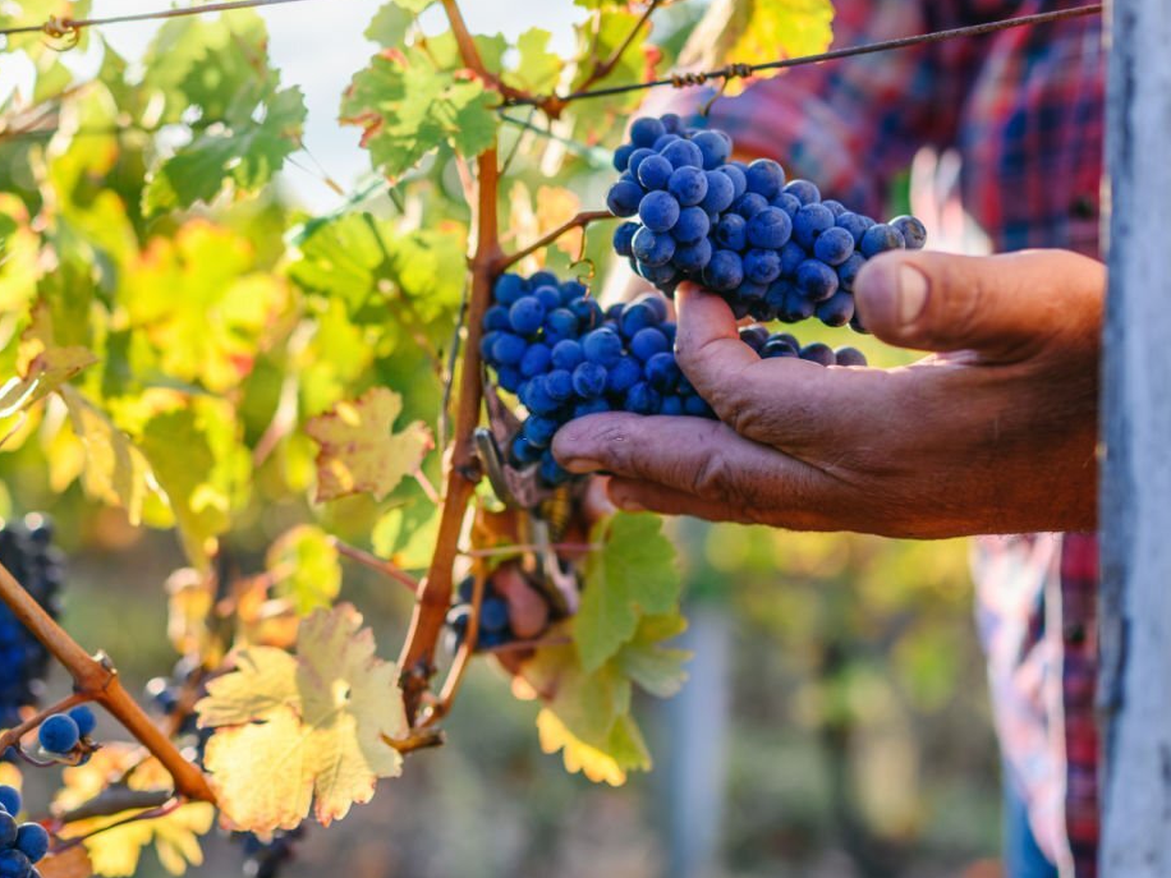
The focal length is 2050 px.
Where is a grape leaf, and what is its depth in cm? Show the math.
Position in the image: (602, 695)
Edge pixels: (555, 750), (675, 615)
Span in the image = √((675 - 555)² + (750 - 615)²) = 181 px
True span ≈ 7.2 cm
Distance from the camera = focal length · true span / span in the image = 2050 · 7.2 / 181 = 81.5 cm
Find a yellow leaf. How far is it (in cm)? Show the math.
Position in the image: (303, 725)
Edge pixels: (230, 824), (371, 635)
Span in the image = √((371 - 230)² + (824 - 635)²) = 236 px
True span ≈ 8.2 cm
Distance from the camera = focal length · true span / span in the image = 2050 · 8.2 / 236 = 71.2 cm
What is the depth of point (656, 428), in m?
0.704
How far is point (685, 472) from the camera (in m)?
0.704
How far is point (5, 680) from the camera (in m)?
0.876
